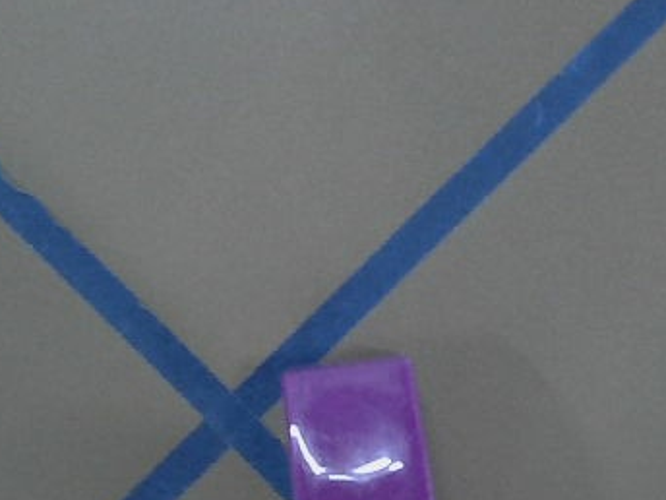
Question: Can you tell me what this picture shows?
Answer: A shiny purple block sits on a plain grey surface near where two blue strips that look like tape cross.

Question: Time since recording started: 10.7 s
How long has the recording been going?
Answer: The recording has been going for 10.7 s.

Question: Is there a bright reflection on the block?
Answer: Yes, there is a white glare on its shiny face.

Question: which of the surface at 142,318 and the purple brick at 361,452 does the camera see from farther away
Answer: surface at 142,318

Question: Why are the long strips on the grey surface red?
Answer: They're blue, not red.

